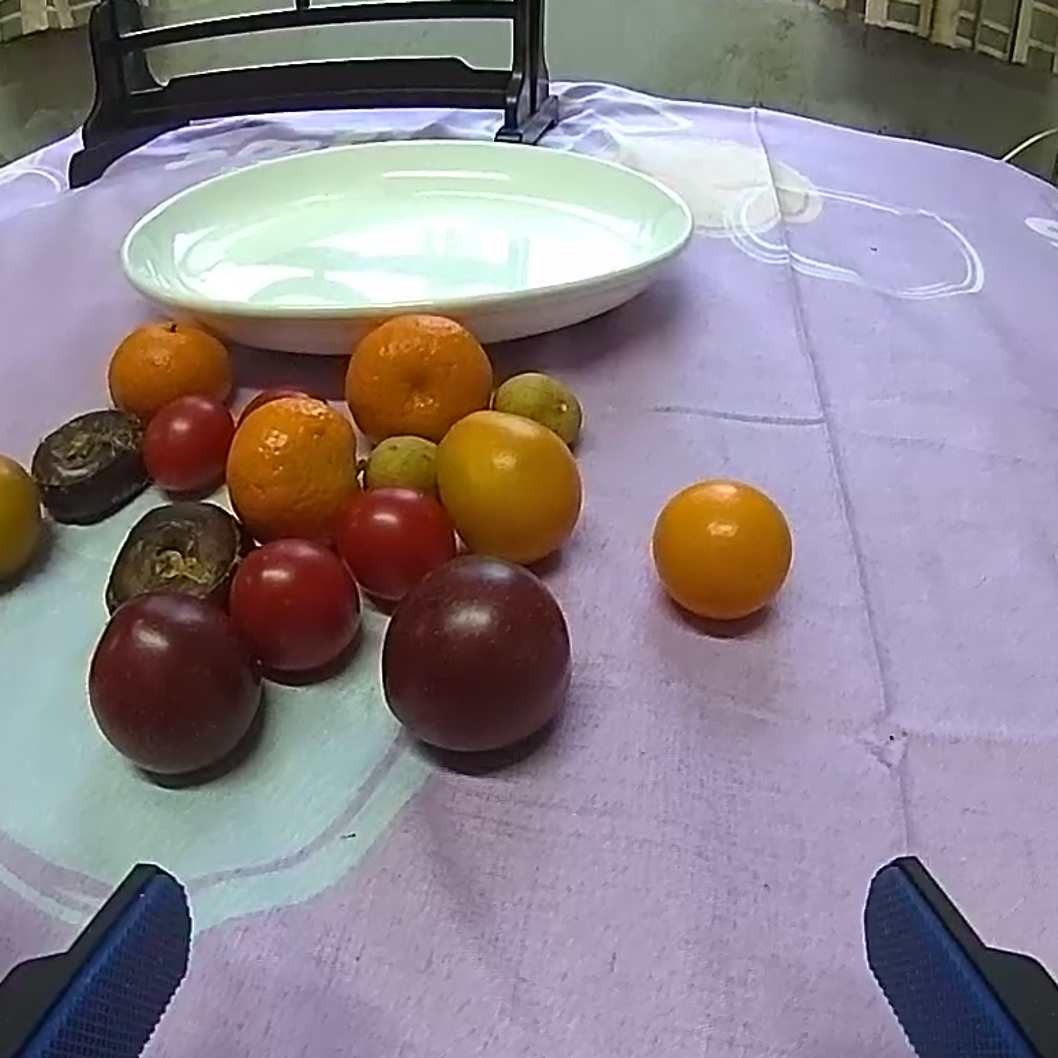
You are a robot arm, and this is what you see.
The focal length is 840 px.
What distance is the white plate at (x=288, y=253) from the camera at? 36.6 centimeters or so.
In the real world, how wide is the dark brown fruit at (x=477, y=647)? Best guess: 3.8 centimeters.
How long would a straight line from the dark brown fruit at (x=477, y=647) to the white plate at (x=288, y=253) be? I'd say 29.5 centimeters.
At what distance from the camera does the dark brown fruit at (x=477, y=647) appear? It's about 16.3 centimeters away.
